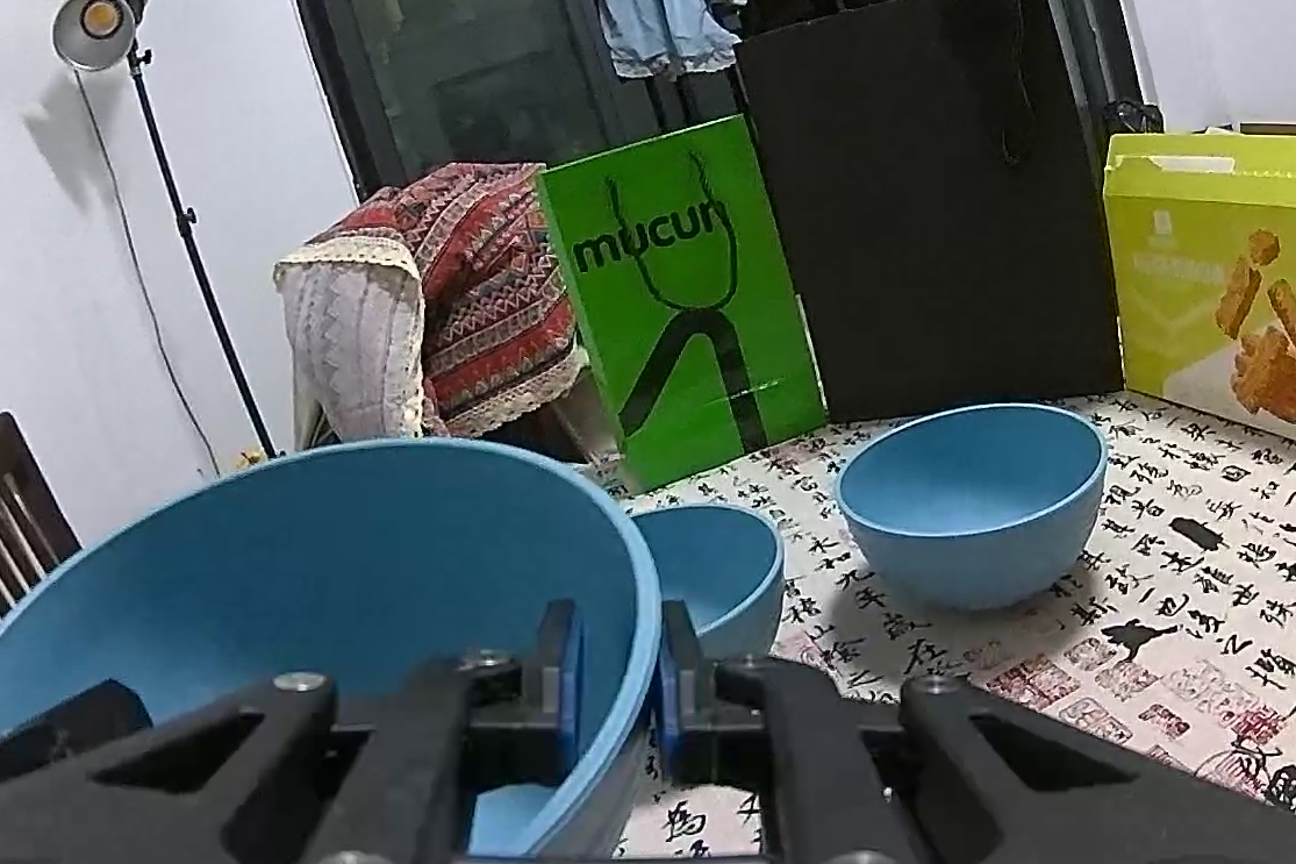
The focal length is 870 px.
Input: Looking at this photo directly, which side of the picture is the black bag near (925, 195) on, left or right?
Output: right
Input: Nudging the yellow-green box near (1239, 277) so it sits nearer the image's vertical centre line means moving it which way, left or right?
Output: left
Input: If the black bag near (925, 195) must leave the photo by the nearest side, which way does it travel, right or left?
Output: right
